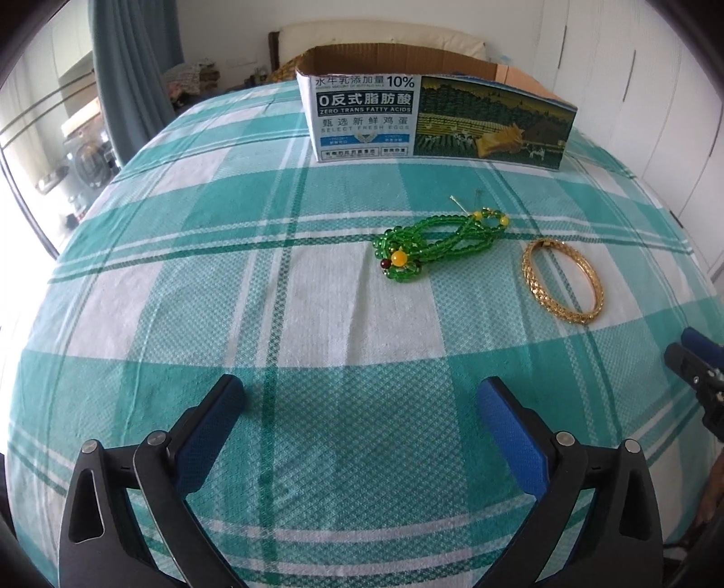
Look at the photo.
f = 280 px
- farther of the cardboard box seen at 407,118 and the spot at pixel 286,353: The cardboard box seen at 407,118
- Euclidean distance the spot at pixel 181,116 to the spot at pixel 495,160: 0.60 m
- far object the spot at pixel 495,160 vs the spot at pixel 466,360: The spot at pixel 495,160
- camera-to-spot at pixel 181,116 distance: 0.41 m
